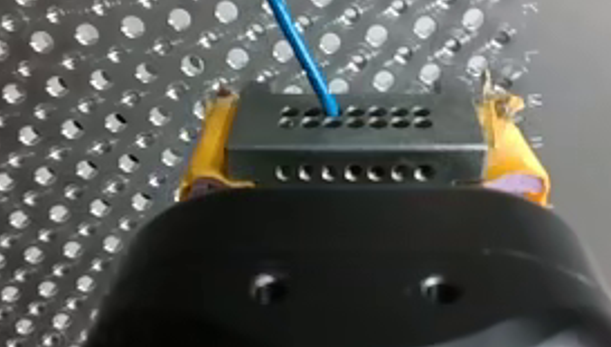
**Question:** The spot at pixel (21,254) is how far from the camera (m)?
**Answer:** 0.337

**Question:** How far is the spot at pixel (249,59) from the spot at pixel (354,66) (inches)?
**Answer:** 1.8

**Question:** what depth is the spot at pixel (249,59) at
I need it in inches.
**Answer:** 11.3

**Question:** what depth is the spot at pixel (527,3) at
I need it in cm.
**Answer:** 26.9

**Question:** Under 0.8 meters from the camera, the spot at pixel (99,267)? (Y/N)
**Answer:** Y

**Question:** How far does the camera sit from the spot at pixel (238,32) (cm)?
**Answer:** 28.2

